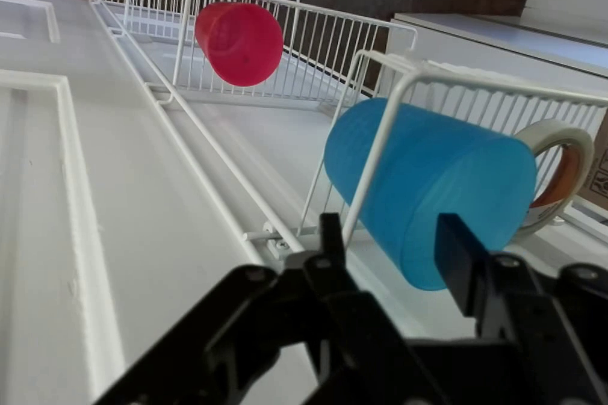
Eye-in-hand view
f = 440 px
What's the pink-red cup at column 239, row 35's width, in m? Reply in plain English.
The physical width of the pink-red cup at column 239, row 35 comes out to 0.081 metres.
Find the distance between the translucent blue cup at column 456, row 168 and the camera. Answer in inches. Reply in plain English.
The estimated depth of the translucent blue cup at column 456, row 168 from the camera is 6.8 inches.
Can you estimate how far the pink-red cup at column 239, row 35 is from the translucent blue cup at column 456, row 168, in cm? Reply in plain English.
From the translucent blue cup at column 456, row 168 to the pink-red cup at column 239, row 35 it is 31.5 centimetres.
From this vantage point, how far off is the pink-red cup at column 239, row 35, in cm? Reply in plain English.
Relative to the camera, the pink-red cup at column 239, row 35 sits at a depth of 42.5 centimetres.
